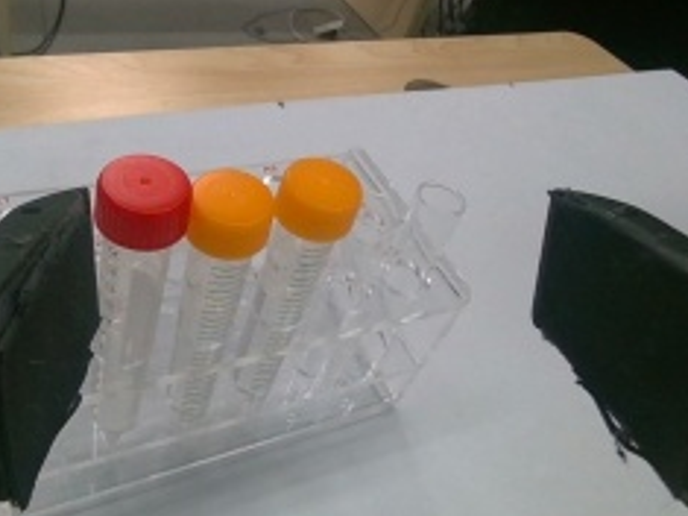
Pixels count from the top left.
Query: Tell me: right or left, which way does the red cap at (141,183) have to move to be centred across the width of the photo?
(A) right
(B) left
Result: A
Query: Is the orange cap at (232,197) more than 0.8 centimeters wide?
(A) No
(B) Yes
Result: B
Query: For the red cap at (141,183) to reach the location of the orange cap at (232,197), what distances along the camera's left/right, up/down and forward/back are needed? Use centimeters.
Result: 1.9 centimeters to the right, 0.3 centimeters down, 1.0 centimeters forward.
